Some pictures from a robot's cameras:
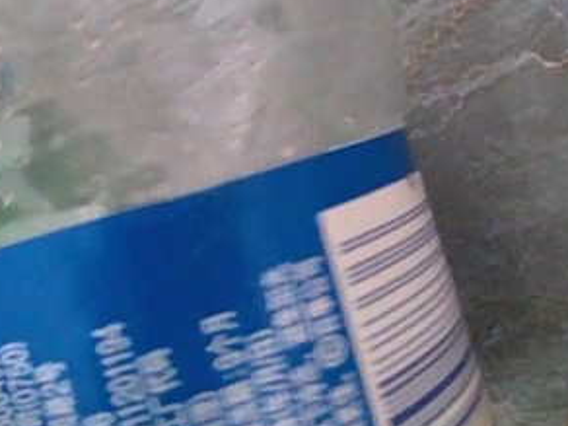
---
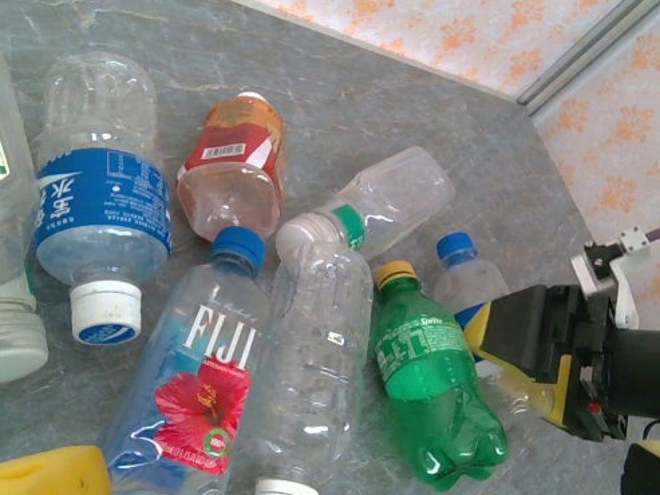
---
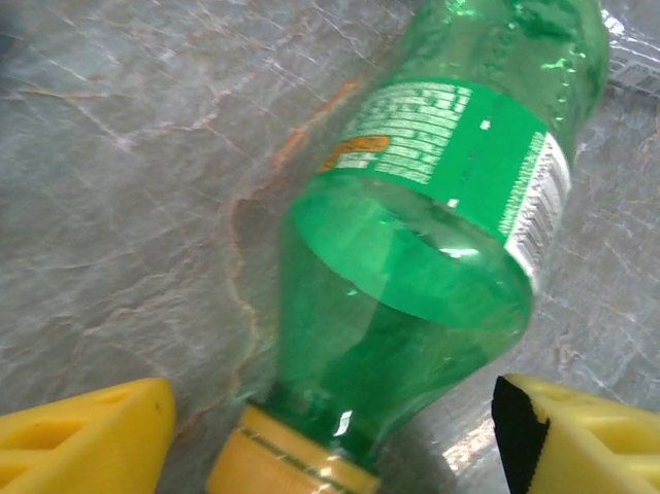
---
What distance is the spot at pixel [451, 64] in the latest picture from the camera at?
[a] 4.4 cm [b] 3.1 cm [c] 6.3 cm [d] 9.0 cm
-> [d] 9.0 cm
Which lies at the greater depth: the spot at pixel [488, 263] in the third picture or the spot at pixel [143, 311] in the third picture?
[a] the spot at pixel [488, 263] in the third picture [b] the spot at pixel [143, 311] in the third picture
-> [b] the spot at pixel [143, 311] in the third picture
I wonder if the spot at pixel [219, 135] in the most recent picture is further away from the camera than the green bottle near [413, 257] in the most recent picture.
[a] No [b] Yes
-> [b] Yes
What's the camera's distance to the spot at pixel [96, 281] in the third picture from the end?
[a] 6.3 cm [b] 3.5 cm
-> [a] 6.3 cm
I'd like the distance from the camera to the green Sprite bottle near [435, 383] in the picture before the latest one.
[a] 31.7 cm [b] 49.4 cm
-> [a] 31.7 cm
